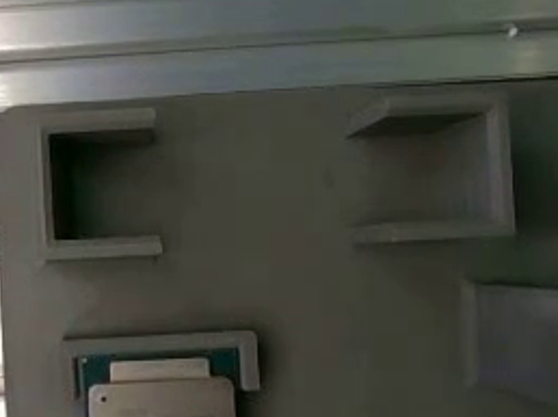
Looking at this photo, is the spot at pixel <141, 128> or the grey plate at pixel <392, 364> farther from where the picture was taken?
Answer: grey plate at pixel <392, 364>
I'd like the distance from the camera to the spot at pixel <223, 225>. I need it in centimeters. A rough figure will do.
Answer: 26
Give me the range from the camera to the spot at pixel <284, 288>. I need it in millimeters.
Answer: 265
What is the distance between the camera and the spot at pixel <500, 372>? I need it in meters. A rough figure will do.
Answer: 0.26
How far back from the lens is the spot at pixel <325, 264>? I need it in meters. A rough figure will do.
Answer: 0.27
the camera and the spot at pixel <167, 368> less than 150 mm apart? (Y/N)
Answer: N
